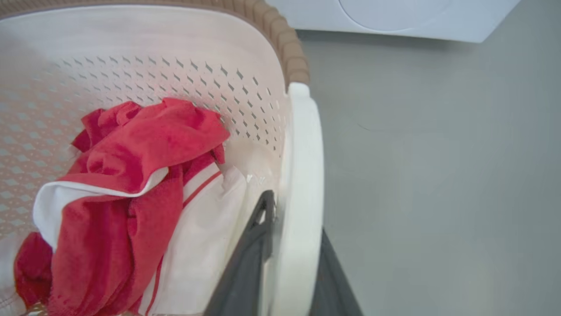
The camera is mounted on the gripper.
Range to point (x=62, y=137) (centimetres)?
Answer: 19.6
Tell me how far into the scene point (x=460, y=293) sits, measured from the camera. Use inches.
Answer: 7.9
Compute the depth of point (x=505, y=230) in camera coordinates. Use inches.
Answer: 8.3
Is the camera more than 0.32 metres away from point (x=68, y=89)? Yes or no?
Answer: no
